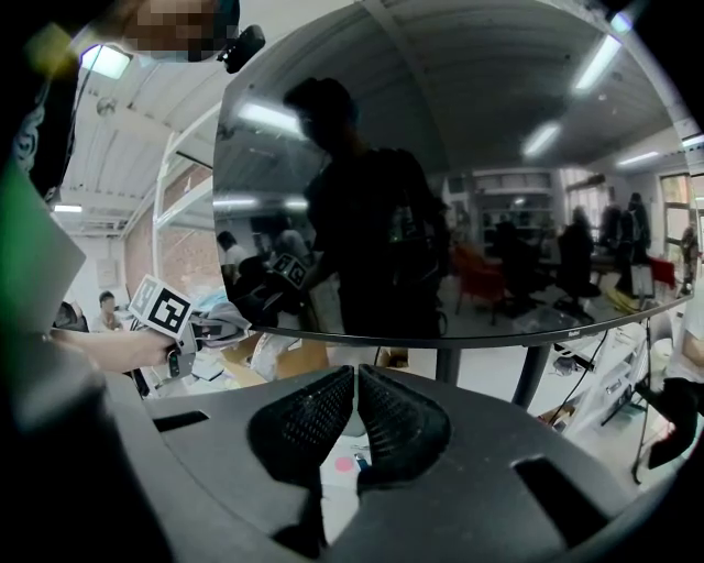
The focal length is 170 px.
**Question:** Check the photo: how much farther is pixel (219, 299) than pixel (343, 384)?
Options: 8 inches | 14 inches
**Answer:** 14 inches

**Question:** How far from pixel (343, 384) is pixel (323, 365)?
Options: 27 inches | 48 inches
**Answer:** 27 inches

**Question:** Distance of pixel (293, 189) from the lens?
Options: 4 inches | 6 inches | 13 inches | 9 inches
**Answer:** 9 inches

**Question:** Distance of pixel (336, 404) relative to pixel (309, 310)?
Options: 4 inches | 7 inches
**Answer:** 7 inches

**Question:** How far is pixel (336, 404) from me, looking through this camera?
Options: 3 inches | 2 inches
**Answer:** 3 inches

